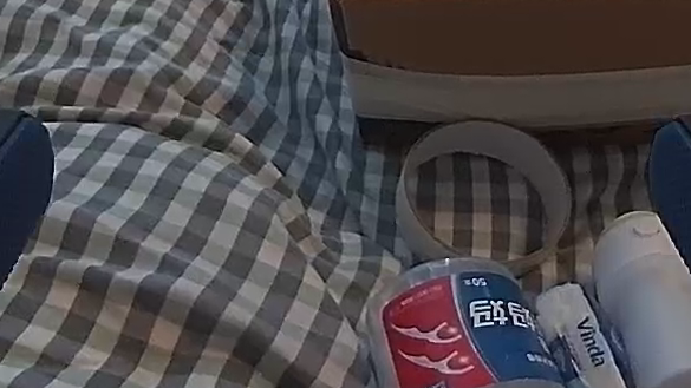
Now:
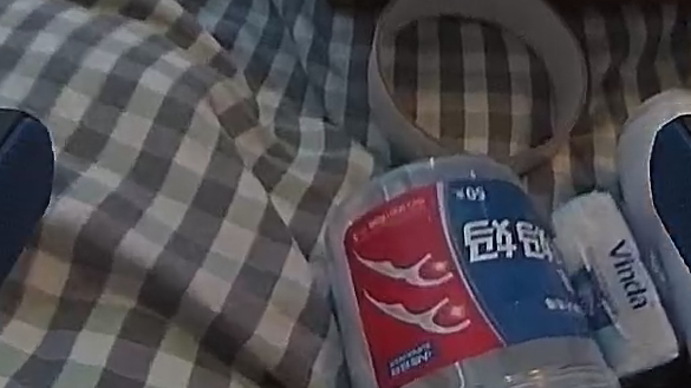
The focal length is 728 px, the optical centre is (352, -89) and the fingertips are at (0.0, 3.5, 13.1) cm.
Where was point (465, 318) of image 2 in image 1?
[469, 364]
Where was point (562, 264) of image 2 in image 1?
[542, 334]
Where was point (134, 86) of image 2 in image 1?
[224, 203]
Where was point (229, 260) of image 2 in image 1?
[299, 327]
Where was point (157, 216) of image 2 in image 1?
[246, 296]
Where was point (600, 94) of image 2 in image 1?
[583, 216]
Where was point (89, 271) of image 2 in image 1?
[197, 334]
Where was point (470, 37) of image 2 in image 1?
[479, 170]
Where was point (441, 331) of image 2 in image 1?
[452, 373]
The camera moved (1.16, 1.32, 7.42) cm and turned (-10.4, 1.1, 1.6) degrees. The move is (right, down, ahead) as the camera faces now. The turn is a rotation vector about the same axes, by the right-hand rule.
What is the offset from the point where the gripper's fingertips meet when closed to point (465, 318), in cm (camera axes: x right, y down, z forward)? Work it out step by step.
Same point in image 1: (469, 364)
Lens distortion: too large to triangulate
Estimated depth ≈ 13.9 cm
Right of the camera ≈ 2.4 cm
Down from the camera ≈ 8.8 cm
From the fingertips = (right, down, depth) − fingertips = (2.4, 8.8, 13.9) − (0.0, 3.5, 13.1) = (2.4, 5.3, 0.8) cm
Would the fingertips close on that exact spot? no
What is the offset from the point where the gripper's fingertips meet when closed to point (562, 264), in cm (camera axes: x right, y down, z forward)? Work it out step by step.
Same point in image 1: (542, 334)
Lens distortion: too large to triangulate
Estimated depth ≈ 16.4 cm
Right of the camera ≈ 5.4 cm
Down from the camera ≈ 9.0 cm
From the fingertips = (right, down, depth) − fingertips = (5.4, 9.0, 16.4) − (0.0, 3.5, 13.1) = (5.4, 5.5, 3.3) cm
Would the fingertips close on that exact spot? no
